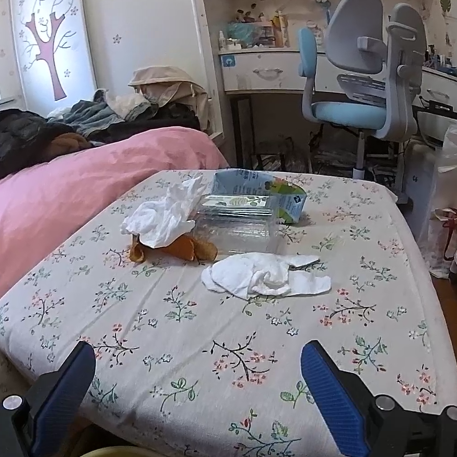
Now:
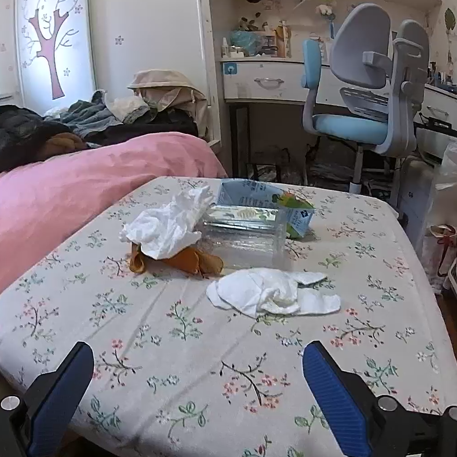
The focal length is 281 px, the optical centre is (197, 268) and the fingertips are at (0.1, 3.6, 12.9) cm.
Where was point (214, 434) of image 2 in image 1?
[202, 407]
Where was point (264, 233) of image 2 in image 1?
[257, 219]
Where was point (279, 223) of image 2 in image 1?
[270, 209]
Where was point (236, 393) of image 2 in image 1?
[225, 369]
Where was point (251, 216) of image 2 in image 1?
[243, 203]
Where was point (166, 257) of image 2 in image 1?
[163, 245]
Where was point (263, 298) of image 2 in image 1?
[254, 280]
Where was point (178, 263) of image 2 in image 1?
[175, 251]
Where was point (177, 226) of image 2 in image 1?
[171, 216]
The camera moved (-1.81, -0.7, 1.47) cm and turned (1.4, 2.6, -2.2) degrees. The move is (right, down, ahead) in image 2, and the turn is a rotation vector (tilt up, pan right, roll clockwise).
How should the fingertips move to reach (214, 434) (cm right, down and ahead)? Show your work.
Same point in image 1: (202, 407)
Lens distortion: too large to triangulate
Depth by eye ≈ 15.5 cm
Right of the camera ≈ 1.1 cm
Down from the camera ≈ 10.5 cm
Offset = (right, down, depth) − fingertips = (1.1, 10.5, 15.5) − (0.1, 3.6, 12.9) = (1.0, 6.9, 2.6) cm
Between the fingers? no
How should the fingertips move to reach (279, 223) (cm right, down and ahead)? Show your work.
Same point in image 1: (270, 209)
Lens distortion: small
Without the rotation = (270, 209) rotated by (-1.4, -2.6, 2.2) degrees = (258, 219)
Parallax in x = 258 − 279 = -21 px
Pixels from centre = 258 − 197 = 61 px
Depth = (focal length × move right − pixels from centre × move ahead) ÷ parallax = (281 × (-1.81) − 61 × 1.47) ÷ (-21) = (-508.61 − 89.67) ÷ (-21) = -598.28 ÷ (-21) = 28.5 cm
Right of the camera ≈ 8.7 cm
Down from the camera ≈ -4.7 cm
Offset = (right, down, depth) − fingertips = (8.7, -4.7, 28.5) − (0.1, 3.6, 12.9) = (8.6, -8.3, 15.6) cm
Between the fingers? no
